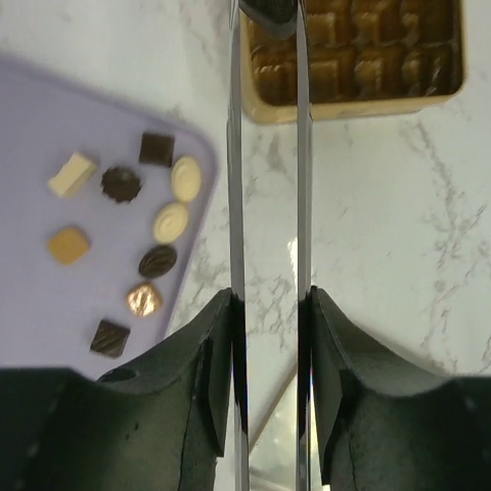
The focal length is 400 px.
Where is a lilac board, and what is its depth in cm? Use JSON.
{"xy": [18, 309], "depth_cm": 33.1}
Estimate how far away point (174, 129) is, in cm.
33.9
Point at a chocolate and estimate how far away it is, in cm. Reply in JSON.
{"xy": [160, 260], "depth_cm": 33.6}
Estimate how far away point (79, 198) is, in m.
0.330
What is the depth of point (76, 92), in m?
0.320
